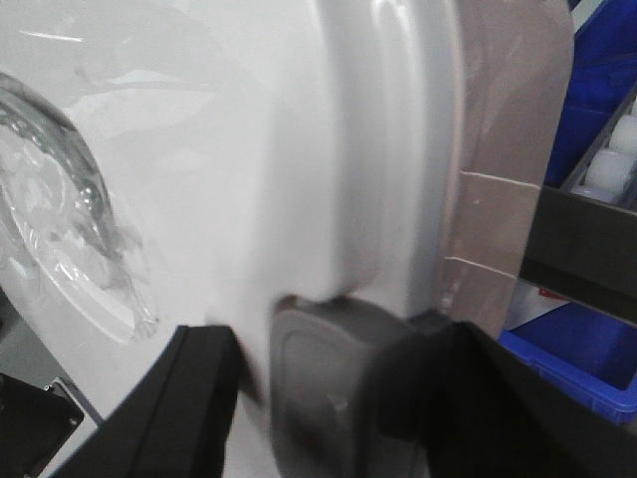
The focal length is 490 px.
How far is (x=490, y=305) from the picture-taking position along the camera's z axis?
0.359 feet

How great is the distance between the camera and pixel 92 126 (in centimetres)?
12.3

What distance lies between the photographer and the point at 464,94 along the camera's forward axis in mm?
76

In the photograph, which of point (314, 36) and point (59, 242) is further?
point (59, 242)

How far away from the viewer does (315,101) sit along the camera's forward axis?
0.075 meters

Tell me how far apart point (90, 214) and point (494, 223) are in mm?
110

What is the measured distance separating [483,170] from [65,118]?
0.111 meters

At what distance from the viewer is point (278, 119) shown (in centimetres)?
8.0

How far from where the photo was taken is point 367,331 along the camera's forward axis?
0.255 ft

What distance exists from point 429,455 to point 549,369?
1.859 ft

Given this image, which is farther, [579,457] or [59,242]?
[59,242]

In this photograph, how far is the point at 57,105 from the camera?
0.131m

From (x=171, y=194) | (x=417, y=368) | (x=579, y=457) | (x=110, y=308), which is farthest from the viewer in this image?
(x=110, y=308)

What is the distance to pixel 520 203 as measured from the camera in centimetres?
10.1

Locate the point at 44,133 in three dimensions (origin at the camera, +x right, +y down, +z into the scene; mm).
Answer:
(-77, -25, 140)

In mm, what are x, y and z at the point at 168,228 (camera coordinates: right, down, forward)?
(-35, 2, 117)

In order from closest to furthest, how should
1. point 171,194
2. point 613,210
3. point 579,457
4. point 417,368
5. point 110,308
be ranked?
point 579,457, point 417,368, point 171,194, point 110,308, point 613,210

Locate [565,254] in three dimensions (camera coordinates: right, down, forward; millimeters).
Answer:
(137, 18, 274)

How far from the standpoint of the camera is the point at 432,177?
0.079 meters

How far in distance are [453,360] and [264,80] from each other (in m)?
0.060

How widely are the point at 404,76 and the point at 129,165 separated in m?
0.074

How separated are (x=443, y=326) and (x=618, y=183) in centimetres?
31.2

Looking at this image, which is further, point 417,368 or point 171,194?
point 171,194
